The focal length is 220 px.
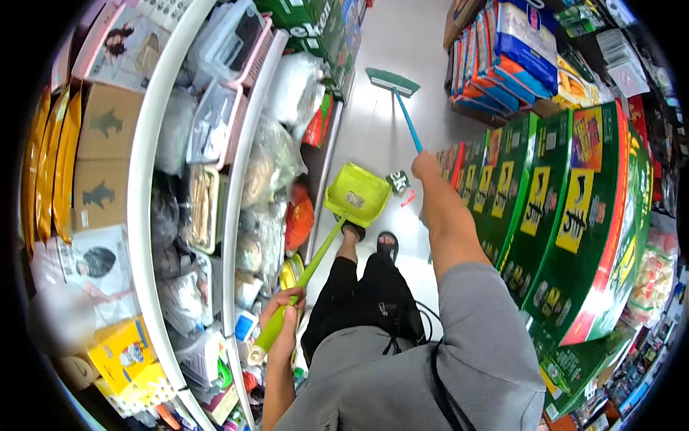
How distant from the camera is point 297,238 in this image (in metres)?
1.014

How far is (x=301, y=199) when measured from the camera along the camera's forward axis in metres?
0.938

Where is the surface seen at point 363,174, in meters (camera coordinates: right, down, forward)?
(0.037, -0.197, 1.092)

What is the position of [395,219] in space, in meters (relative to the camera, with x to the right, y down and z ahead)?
(0.233, 0.026, 1.275)

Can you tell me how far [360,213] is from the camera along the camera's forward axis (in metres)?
1.099

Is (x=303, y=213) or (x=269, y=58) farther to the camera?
(x=303, y=213)

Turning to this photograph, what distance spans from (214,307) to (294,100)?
0.601 metres

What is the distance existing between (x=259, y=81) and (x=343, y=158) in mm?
827

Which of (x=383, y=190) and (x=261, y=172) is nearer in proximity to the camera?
(x=261, y=172)

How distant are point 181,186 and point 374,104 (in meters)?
1.108

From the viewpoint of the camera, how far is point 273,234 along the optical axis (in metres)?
0.744

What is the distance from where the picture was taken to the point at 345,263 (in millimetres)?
916

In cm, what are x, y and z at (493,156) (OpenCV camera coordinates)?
(40.9, -17.1, 55.0)

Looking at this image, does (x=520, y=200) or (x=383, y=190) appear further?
(x=383, y=190)

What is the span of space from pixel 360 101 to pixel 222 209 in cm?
104.5

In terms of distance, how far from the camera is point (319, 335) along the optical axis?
523 millimetres

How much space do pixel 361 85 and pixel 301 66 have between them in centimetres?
74.8

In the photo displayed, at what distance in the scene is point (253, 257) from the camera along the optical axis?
667mm

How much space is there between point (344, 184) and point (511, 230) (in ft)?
2.712

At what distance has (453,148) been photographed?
2.959 feet

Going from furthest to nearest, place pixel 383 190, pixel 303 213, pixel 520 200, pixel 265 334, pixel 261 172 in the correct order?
pixel 383 190
pixel 303 213
pixel 261 172
pixel 520 200
pixel 265 334

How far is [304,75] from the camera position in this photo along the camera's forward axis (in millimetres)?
544

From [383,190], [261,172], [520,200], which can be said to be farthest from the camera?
[383,190]
